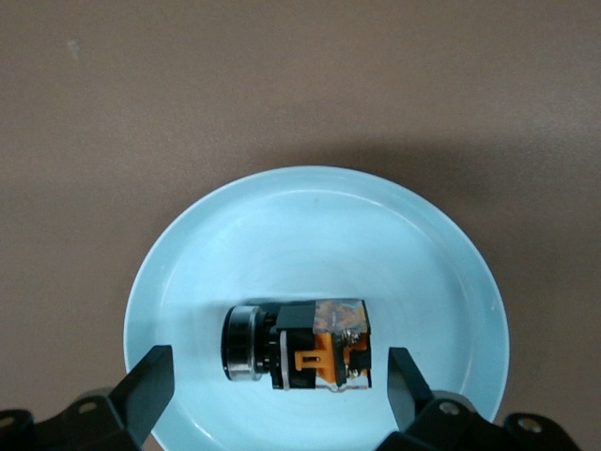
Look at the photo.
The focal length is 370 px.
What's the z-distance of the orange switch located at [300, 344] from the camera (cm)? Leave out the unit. 15.7
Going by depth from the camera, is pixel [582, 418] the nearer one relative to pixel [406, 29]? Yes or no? No
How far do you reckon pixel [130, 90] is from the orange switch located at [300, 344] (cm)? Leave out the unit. 14.6
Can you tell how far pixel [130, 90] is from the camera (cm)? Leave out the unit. 17.8
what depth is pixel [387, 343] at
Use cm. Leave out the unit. 18.6
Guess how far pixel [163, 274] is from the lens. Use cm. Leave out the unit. 18.1
